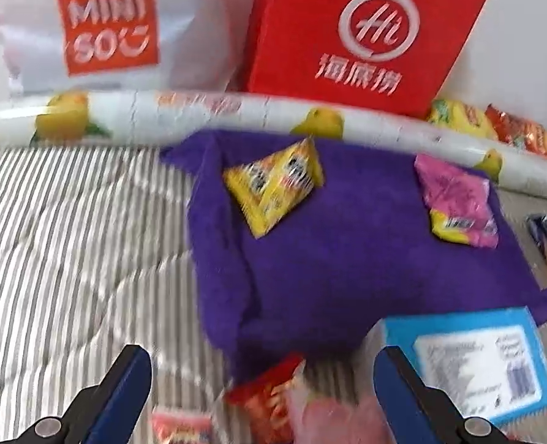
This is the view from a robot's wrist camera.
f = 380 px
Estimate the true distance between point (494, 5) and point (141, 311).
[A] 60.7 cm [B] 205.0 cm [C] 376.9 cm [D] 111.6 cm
A
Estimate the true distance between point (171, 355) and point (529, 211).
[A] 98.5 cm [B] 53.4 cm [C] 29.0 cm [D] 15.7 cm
B
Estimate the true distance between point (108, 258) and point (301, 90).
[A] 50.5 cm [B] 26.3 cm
B
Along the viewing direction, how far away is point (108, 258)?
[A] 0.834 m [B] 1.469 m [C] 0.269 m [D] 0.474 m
C
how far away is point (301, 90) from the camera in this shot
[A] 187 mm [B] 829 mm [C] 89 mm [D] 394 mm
D
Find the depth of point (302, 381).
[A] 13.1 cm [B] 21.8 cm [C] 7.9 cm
B
